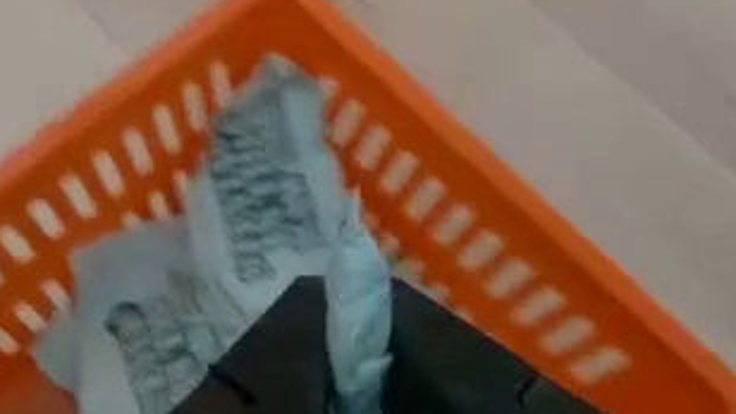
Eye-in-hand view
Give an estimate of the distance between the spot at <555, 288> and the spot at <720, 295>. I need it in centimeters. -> 7.8 cm
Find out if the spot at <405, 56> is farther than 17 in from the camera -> no
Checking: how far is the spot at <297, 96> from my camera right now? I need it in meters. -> 0.143 m
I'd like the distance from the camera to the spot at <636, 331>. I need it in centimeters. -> 13.2 cm
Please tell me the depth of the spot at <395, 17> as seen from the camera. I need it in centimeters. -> 21.0 cm
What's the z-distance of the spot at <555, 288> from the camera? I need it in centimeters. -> 13.9 cm
